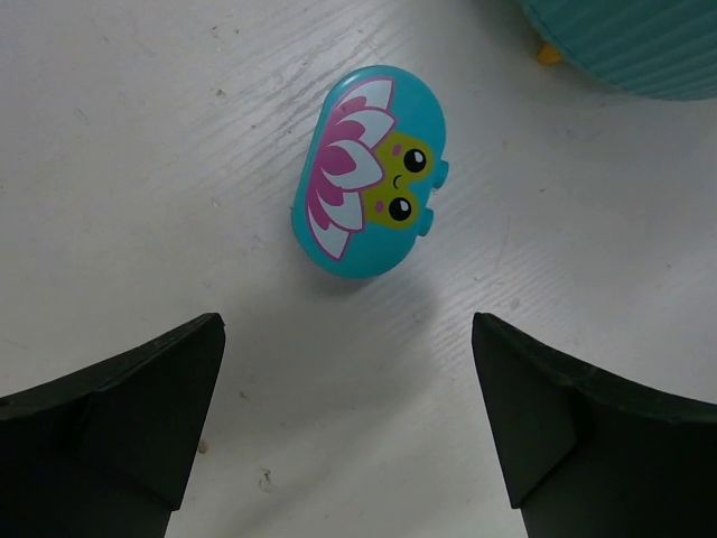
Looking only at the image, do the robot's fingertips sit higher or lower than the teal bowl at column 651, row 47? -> The robot's fingertips are lower in the image.
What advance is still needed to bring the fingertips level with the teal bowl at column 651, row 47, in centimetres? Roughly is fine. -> The teal bowl is 4 cm ahead.
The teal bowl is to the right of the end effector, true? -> yes
